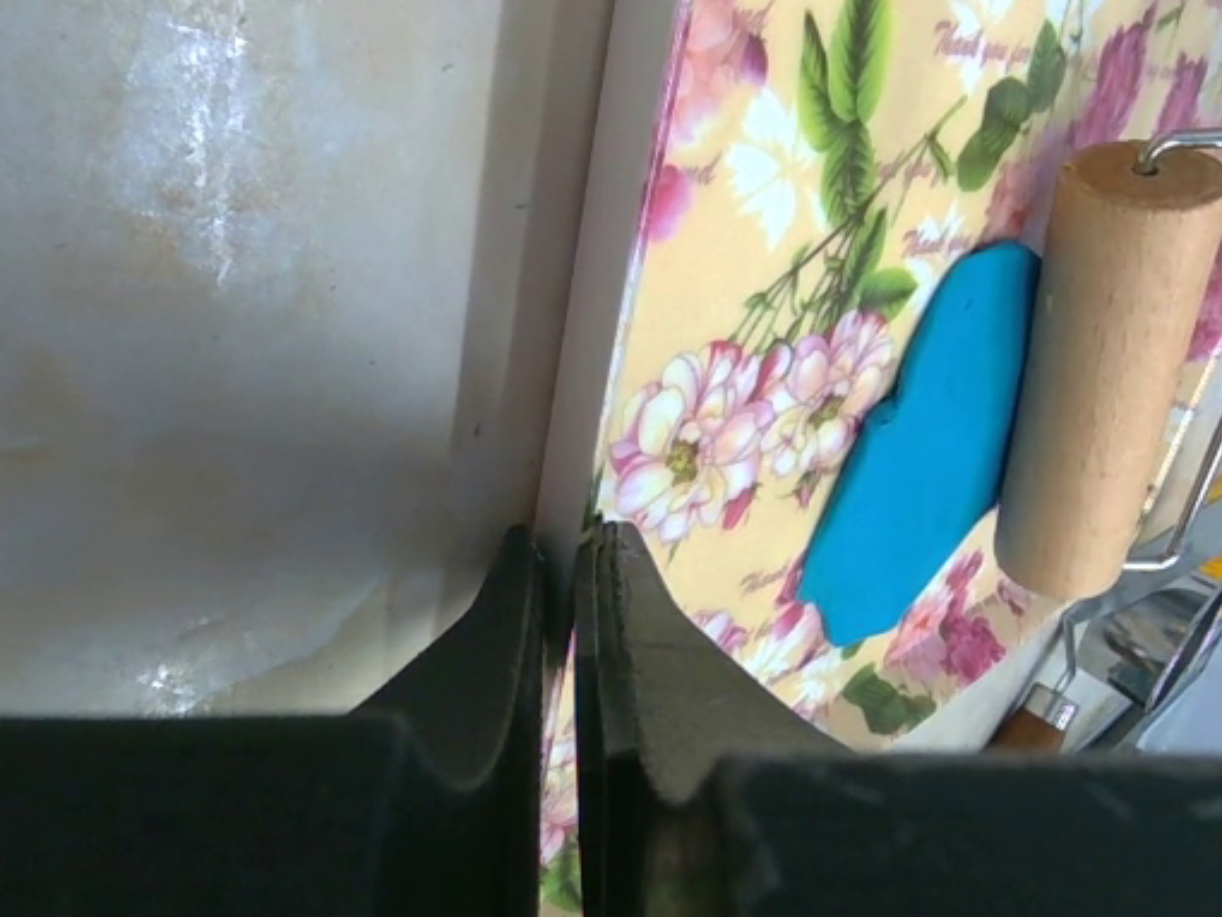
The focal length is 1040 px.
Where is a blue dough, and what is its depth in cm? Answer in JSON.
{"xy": [918, 483], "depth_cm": 23.0}
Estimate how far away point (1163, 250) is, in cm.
20.0
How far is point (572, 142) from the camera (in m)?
0.127
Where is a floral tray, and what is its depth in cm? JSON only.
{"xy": [990, 3], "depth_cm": 17.2}
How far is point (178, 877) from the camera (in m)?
0.031
